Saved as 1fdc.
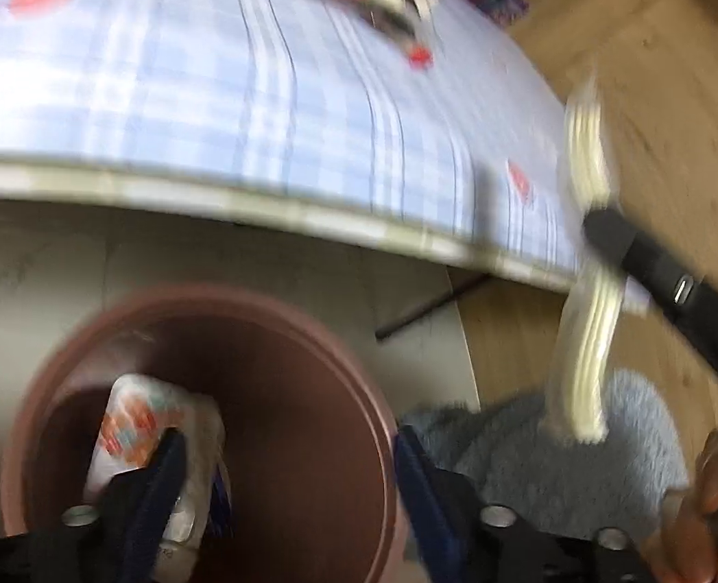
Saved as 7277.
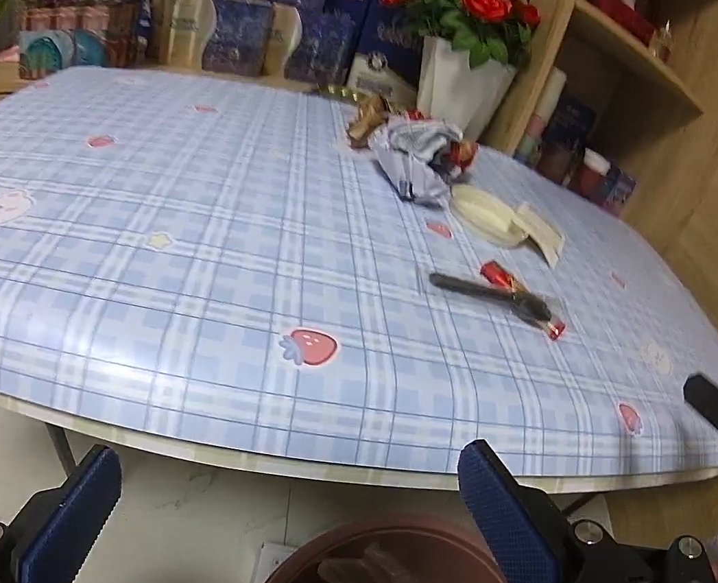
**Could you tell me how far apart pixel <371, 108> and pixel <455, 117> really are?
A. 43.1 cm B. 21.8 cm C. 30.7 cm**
C.

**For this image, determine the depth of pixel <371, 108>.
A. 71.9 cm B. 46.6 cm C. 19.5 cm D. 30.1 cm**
B.

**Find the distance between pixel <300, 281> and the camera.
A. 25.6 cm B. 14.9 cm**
A.

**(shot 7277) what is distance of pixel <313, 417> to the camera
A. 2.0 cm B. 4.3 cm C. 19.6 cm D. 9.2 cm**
C.

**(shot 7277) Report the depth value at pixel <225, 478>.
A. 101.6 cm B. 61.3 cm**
B.

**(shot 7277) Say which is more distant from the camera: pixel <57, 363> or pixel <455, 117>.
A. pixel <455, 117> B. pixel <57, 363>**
A.

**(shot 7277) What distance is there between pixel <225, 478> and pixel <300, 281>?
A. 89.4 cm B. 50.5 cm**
B.

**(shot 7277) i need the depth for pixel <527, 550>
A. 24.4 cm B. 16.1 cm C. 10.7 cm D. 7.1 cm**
D.

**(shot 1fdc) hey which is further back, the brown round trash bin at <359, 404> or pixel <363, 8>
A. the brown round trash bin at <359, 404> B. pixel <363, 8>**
A.

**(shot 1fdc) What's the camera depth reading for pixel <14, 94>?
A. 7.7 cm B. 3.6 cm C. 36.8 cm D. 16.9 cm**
A.

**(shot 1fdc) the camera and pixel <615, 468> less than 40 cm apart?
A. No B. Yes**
B.

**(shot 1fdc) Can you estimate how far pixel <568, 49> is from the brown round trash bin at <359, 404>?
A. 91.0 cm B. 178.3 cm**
A.

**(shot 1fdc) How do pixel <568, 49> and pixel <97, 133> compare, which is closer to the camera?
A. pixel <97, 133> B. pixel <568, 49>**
A.

